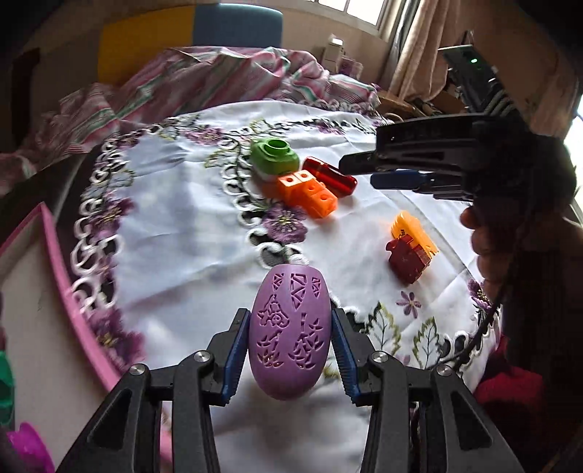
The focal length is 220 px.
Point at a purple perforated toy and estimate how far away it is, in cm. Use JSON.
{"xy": [290, 329], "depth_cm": 9.8}
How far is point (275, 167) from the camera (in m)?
0.230
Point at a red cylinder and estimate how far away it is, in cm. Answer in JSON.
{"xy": [341, 184], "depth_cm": 25.4}
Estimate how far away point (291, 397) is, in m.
0.091
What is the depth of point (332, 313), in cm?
11.1
